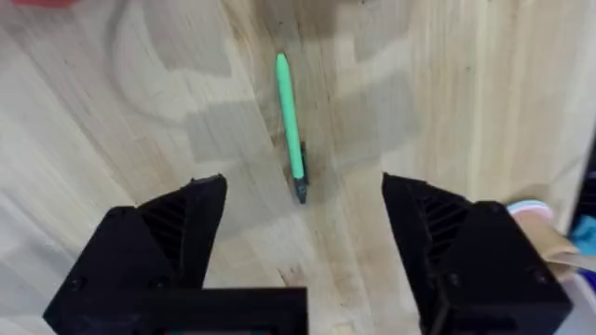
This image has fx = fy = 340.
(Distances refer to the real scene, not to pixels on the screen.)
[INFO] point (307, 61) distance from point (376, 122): 8.5 cm
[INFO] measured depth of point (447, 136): 32.5 cm
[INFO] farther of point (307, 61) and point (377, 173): point (377, 173)
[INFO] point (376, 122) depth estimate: 30.3 cm
